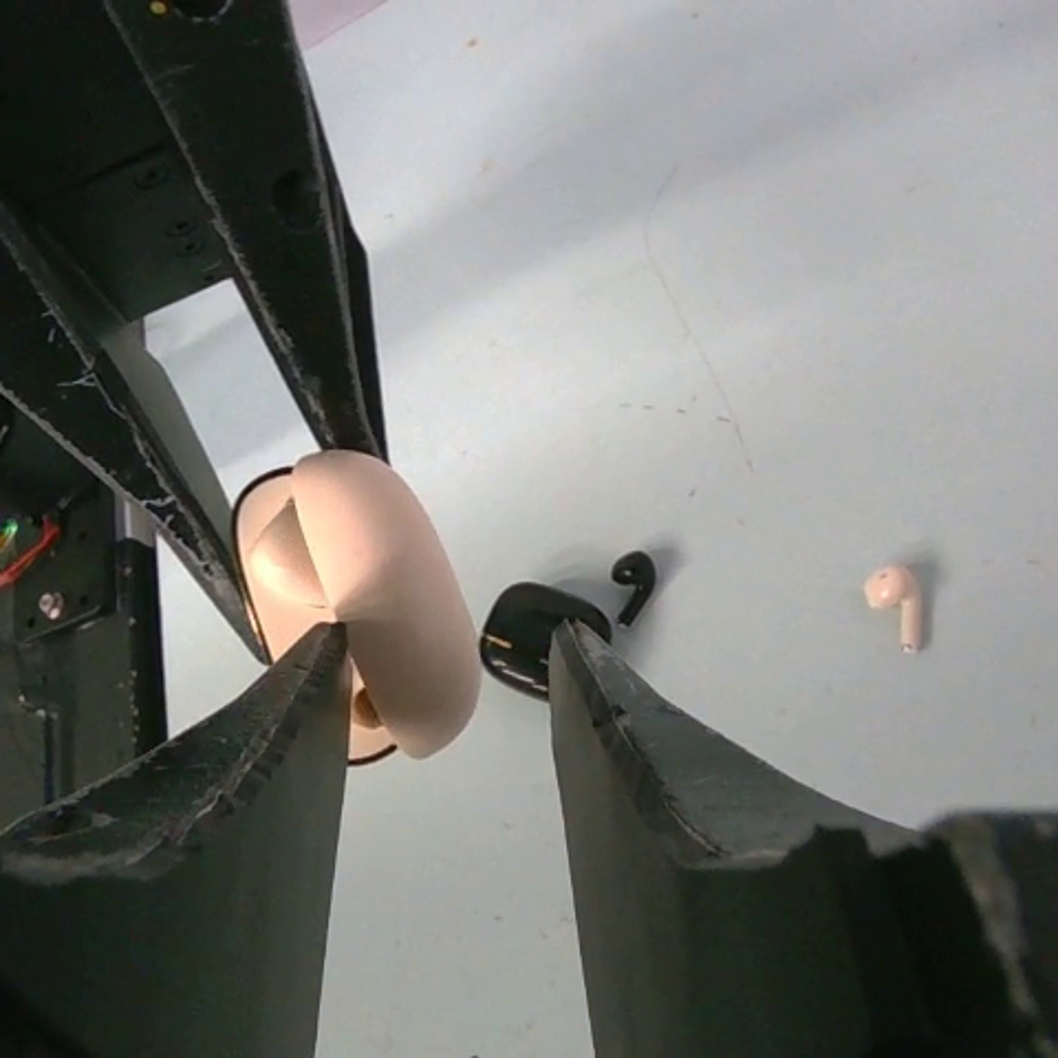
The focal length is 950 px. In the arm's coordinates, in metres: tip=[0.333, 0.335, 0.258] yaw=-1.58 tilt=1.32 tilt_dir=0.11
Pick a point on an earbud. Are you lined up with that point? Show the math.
Earbud: at (891, 589)
Going straight down, the gripper lands at: (452, 641)
Gap right in the image ≈ 0.072 m
Gap up in the image ≈ 0.074 m
Image right, in the arm's axes = (cos(yaw), sin(yaw)) = (cos(-1.58), sin(-1.58)) = (-0.009, -1.000)
Image up, in the arm's axes = (-sin(yaw), cos(yaw)) = (1.000, -0.009)
Move = gap right · image right + gap up · image up = 0.072 · (-0.009, -1.000) + 0.074 · (1.000, -0.009) = (0.073, -0.073) m
New position = tip + move = (0.333, 0.335) + (0.073, -0.073) = (0.406, 0.262) m
Distance to move = √(0.073² + (-0.073)²) = 0.103 m
Lined up (within 0.02 m)? 0.103 ≥ 0.02, so no
